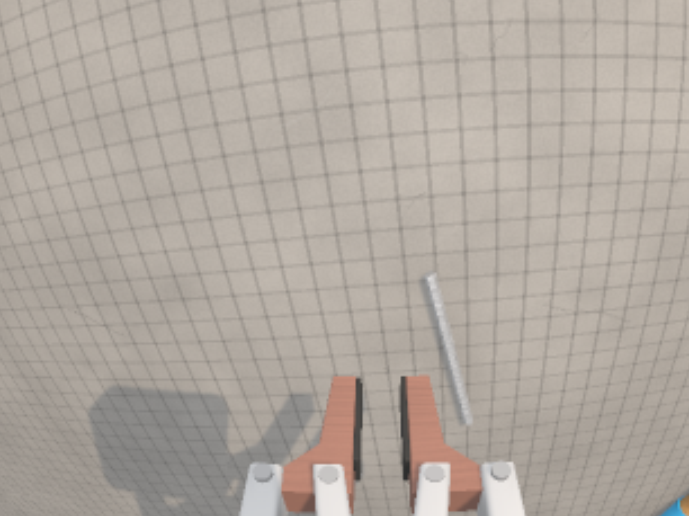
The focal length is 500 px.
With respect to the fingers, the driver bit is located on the right.
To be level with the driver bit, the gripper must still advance 2.6 centimetres.
